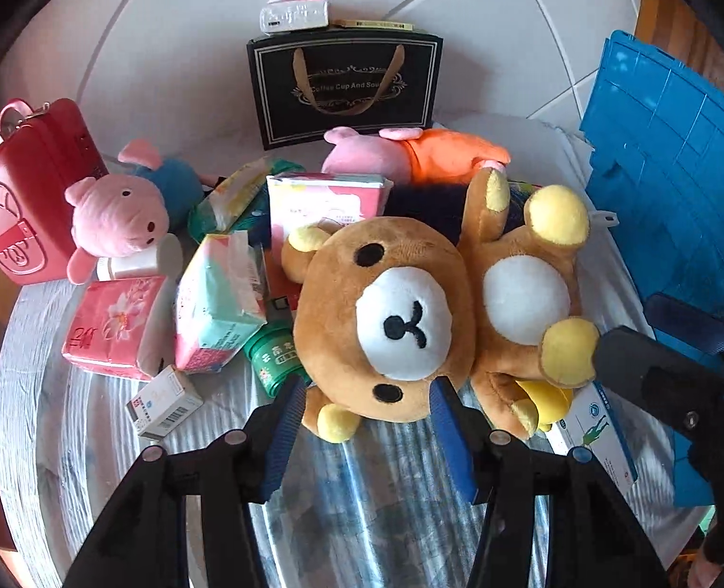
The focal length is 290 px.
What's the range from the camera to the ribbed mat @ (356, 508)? 16.1cm.
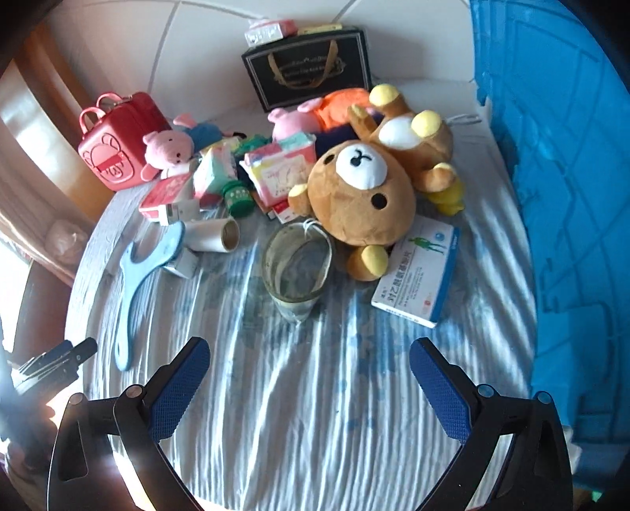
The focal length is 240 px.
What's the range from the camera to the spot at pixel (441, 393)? 7.5cm.
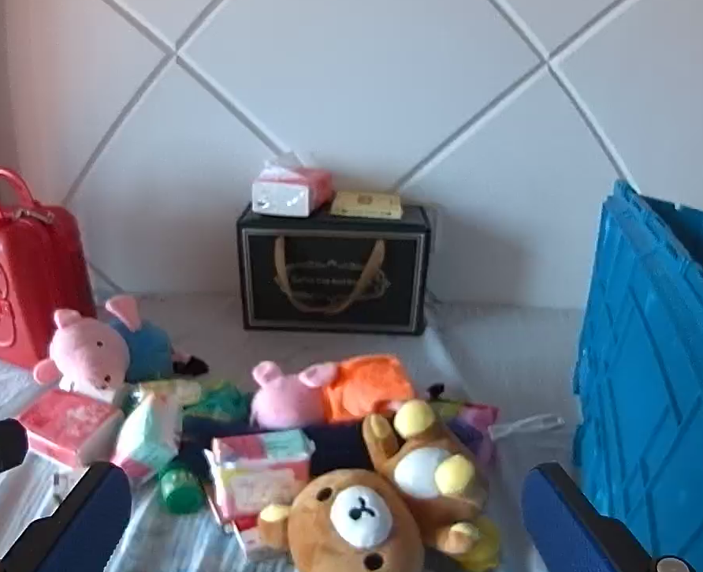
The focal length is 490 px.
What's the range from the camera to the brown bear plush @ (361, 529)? 31.1cm.
